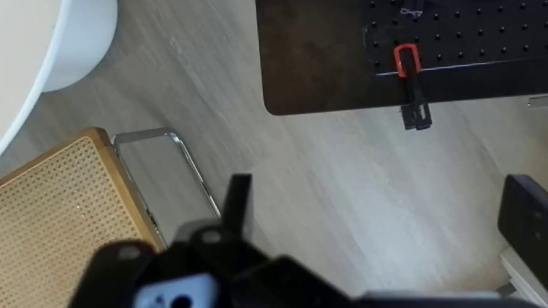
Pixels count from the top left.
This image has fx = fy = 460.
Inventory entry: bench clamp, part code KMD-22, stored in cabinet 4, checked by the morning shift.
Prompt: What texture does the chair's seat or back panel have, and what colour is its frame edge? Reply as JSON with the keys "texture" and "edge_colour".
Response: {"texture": "woven cane mesh", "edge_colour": "light brown"}

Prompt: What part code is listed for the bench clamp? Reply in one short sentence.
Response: The bench clamp's part code is KMD-22.

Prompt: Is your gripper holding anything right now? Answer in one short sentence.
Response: No, the gripper isn't holding or touching anything.

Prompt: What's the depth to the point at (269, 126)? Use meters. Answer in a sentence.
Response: The range from the camera to the point at (269, 126) is 1.39 metres.

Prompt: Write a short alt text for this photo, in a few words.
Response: Overhead view of a chair and black table

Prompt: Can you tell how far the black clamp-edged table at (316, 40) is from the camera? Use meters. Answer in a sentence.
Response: From the viewpoint of this photo, the black clamp-edged table at (316, 40) is 0.60 metres away.

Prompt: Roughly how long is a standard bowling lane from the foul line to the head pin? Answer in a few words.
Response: About 18 metres (60 feet)

